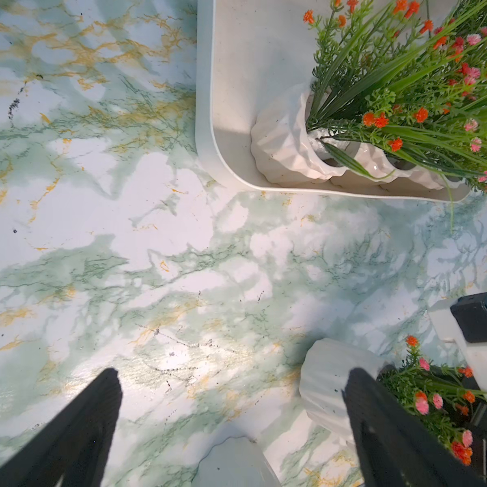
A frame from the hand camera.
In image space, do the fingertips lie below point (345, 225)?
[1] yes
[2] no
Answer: 1
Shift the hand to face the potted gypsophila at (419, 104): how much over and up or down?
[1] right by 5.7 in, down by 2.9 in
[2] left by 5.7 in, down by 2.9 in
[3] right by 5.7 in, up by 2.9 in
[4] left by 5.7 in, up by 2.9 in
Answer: 3
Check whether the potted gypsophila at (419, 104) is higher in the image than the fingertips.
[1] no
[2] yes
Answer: 2
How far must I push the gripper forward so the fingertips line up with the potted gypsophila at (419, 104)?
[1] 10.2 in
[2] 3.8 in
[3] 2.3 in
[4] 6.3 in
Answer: 4
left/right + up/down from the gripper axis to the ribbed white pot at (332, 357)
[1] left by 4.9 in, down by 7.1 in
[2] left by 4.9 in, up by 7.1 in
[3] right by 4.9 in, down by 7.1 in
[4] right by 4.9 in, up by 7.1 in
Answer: 3
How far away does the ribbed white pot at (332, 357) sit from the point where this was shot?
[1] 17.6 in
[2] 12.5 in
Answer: 2
